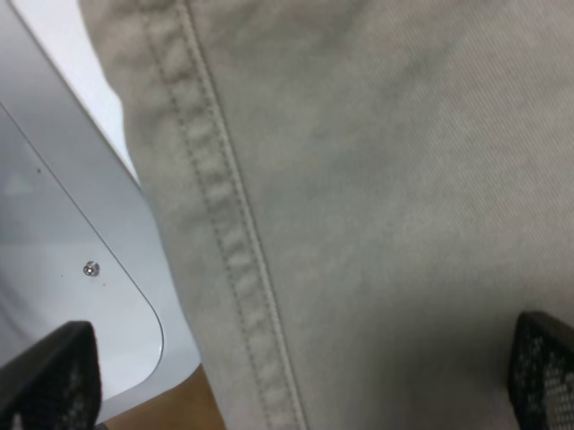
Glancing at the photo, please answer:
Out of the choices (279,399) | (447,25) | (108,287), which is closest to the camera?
(447,25)

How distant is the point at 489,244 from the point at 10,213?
29.4cm

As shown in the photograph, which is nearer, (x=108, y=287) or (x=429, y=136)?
(x=429, y=136)

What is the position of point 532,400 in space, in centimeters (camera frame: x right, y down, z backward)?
(4.8, 3.7, -10.9)

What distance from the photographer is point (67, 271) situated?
33.8 centimetres

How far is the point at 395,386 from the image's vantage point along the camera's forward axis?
12.9 centimetres

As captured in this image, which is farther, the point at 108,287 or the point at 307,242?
the point at 108,287

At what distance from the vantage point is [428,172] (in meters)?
0.113

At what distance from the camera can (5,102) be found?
27.6cm

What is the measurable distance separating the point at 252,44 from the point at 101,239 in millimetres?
244

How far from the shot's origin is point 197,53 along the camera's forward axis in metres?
0.107

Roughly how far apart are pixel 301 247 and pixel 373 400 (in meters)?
0.042

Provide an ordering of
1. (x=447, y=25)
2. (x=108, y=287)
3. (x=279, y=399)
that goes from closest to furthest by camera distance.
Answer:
(x=447, y=25) < (x=279, y=399) < (x=108, y=287)

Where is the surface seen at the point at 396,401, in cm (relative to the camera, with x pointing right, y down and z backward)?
(2.6, 4.4, -13.0)

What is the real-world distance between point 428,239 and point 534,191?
23mm

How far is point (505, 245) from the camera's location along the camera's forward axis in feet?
0.382

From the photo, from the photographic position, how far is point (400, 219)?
117 mm

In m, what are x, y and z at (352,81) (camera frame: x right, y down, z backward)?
(0.012, -0.027, -0.109)

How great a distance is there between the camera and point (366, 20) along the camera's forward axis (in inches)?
4.12

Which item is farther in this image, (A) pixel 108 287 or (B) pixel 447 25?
(A) pixel 108 287

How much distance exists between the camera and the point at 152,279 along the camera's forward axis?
32.9 cm

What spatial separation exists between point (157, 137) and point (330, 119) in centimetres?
3.6

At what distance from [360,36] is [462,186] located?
0.037m
